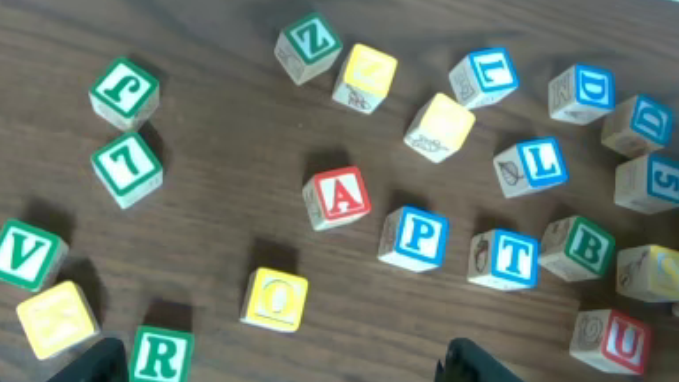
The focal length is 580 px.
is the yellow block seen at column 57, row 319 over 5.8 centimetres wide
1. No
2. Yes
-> 1
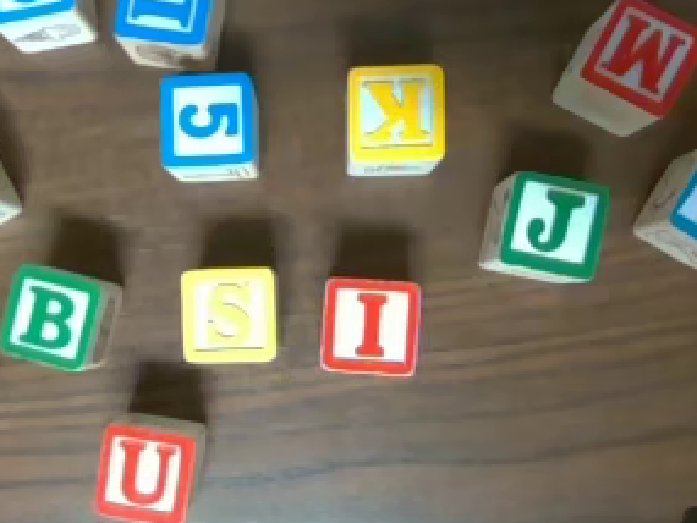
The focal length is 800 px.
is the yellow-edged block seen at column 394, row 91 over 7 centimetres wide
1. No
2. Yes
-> 1
